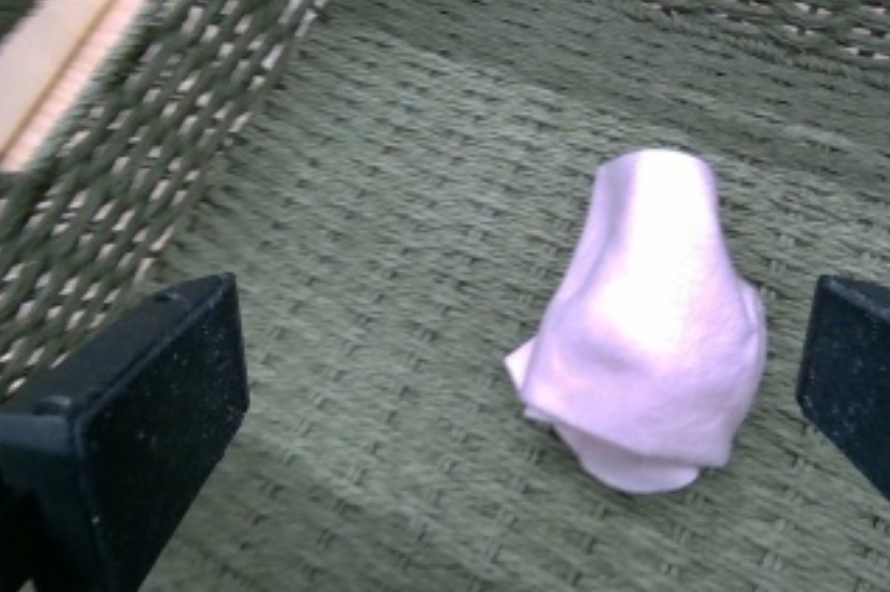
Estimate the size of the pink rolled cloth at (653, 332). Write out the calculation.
True size ≈ 8.4 cm
Opposite edges: (587, 469), (717, 201)
Size in pixels = √((717 − 587)² + (469 − 201)²) = 298 px
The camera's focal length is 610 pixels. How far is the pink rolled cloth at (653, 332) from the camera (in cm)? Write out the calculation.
Depth = focal length × true size / size in pixels = 610 × 8.4 / 298 = 17.2 cm
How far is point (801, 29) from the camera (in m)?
0.212
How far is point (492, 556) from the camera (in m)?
0.188
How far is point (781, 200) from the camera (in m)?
0.209
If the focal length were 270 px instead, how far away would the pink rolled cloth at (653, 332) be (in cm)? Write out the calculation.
Depth = focal length × true size / size in pixels = 270 × 8.4 / 298 = 7.6 cm
